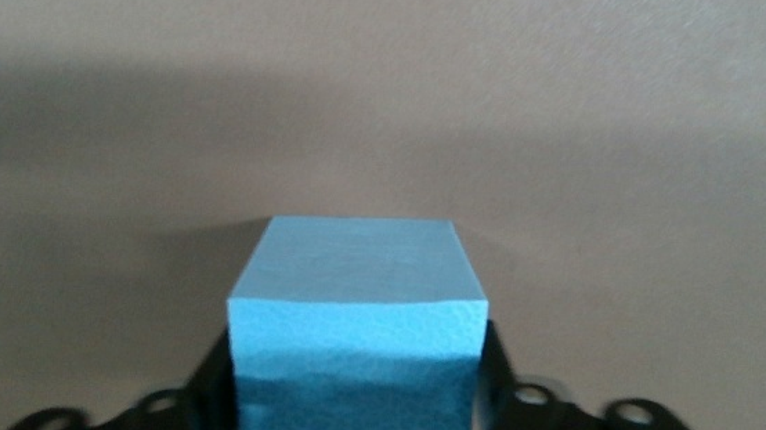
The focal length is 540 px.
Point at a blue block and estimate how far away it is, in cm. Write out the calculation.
Location: (358, 314)
Endpoints: (231, 348), (481, 348)
Apparent span = 481 − 231 = 250 px
Physical span ≈ 5.7 cm
Depth = focal length × physical span / apparent span = 540 × 5.7 / 250 = 12.3 cm
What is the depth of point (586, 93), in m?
0.173
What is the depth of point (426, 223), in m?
0.176
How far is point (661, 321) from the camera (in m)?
0.190
